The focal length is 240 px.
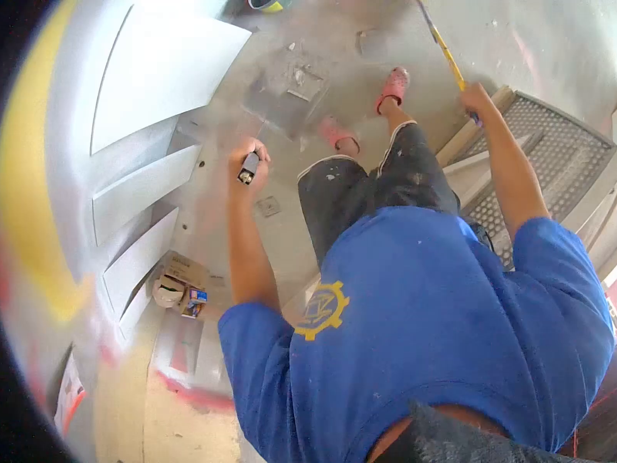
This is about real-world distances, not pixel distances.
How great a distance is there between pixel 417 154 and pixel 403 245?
0.39 metres

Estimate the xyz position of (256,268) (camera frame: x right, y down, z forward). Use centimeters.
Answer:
(-9.3, 6.4, 41.1)

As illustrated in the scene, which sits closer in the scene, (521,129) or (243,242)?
(243,242)

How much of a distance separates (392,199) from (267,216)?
104.0 centimetres

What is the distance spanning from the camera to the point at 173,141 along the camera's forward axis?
1.12 m

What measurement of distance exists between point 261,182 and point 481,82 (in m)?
1.30

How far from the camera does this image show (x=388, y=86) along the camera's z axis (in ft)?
2.86

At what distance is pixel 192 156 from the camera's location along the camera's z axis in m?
1.14

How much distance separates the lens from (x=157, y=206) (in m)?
1.27

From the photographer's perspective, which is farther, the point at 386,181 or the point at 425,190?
the point at 386,181

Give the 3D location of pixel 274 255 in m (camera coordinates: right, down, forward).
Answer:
(-0.227, 0.158, 1.585)

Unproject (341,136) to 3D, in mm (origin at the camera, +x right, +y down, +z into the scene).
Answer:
(152, -465, 1085)

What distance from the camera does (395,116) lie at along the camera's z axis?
79.3 centimetres

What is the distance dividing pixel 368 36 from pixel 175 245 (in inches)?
71.85

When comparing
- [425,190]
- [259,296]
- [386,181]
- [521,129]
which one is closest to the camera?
[259,296]

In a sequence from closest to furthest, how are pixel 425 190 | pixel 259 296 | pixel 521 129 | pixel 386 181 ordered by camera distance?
pixel 259 296, pixel 425 190, pixel 386 181, pixel 521 129

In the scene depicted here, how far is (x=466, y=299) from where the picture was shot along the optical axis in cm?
18.1

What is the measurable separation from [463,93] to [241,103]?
0.95 metres

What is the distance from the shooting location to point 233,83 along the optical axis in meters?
0.93

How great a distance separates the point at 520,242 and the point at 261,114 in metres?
1.08

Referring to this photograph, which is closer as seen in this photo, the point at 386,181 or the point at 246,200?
the point at 246,200

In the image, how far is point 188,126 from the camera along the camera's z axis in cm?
108.2

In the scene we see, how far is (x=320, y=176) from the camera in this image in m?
0.72
